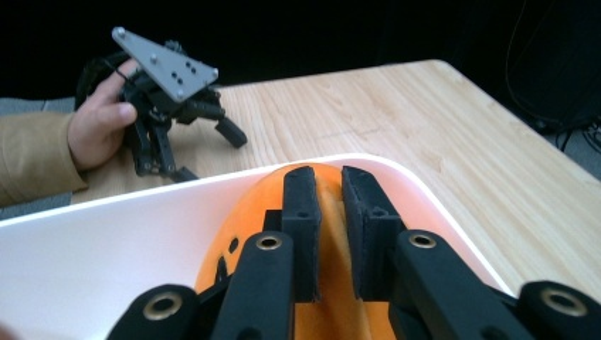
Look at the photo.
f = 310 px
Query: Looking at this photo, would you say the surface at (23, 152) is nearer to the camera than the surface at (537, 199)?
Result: yep
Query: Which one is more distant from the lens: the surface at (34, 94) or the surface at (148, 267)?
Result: surface at (34, 94)
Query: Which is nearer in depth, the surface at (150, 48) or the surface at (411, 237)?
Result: surface at (411, 237)
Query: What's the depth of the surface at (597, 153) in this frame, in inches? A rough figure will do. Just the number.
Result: 54
